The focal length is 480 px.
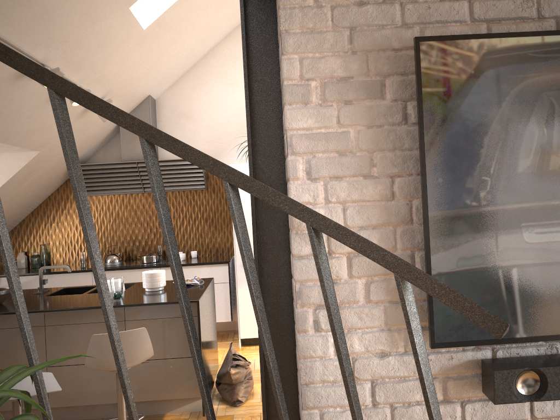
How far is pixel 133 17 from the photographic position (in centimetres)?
401

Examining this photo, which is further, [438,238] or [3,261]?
[438,238]

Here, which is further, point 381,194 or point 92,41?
point 92,41

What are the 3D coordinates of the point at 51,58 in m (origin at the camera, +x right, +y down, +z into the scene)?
(-1.70, -0.97, 3.61)

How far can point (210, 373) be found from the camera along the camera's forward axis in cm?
377

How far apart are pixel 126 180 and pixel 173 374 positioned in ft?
9.41

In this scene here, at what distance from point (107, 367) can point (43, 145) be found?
8.88ft

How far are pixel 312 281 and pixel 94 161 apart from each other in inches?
208

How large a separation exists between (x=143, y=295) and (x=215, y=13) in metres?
3.16

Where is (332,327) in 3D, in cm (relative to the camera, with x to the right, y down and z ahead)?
(14, 36, 125)

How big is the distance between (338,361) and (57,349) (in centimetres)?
314

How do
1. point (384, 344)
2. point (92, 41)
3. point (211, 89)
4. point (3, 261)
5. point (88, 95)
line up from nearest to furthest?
point (3, 261) < point (88, 95) < point (384, 344) < point (92, 41) < point (211, 89)

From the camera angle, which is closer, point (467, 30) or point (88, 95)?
point (88, 95)

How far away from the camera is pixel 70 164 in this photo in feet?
4.10

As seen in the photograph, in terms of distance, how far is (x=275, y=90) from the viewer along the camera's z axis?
1531 mm

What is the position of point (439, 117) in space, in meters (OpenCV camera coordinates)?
(0.43, -0.19, 1.30)

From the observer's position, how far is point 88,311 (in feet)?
12.1

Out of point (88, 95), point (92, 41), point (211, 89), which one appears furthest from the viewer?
point (211, 89)

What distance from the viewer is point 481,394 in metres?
1.37

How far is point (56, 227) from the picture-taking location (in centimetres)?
599

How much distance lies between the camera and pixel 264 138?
1527mm

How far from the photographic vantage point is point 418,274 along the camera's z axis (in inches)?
45.6

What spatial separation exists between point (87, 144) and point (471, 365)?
511 cm
